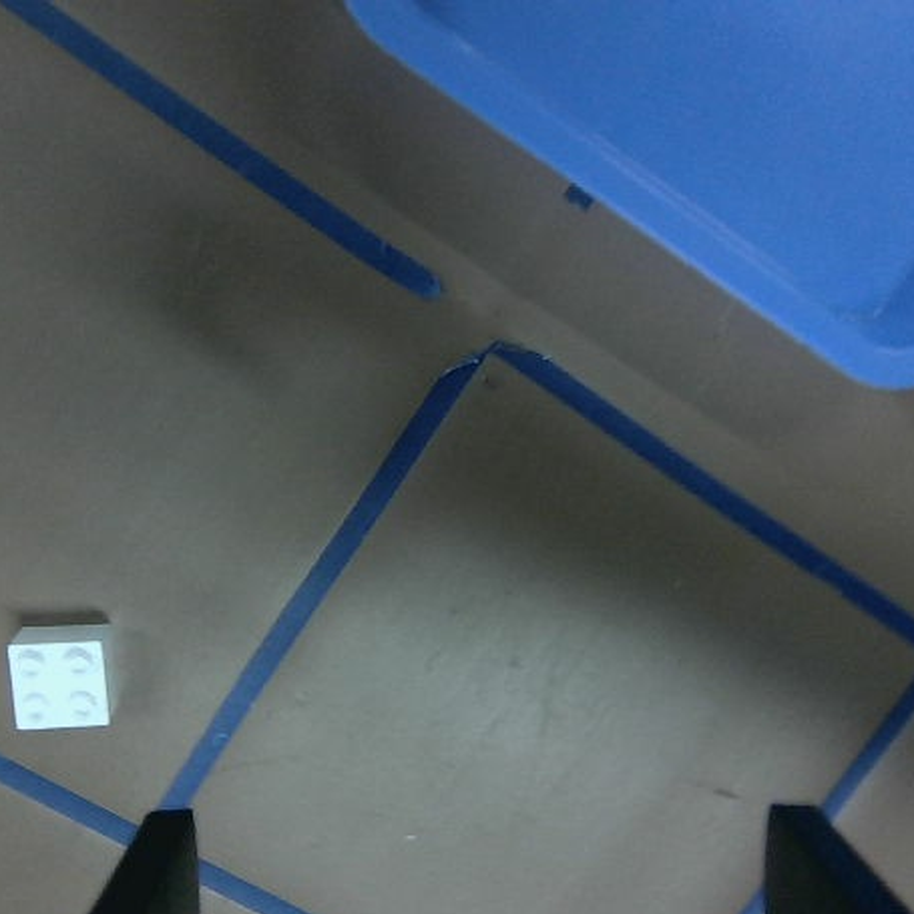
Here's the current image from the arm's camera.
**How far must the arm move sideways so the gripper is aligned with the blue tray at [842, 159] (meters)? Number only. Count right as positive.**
0.13

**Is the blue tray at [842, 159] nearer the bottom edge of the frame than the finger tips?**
no

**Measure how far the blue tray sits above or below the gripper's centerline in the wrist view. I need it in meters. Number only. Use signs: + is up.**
0.15

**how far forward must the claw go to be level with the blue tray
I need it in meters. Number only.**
0.17

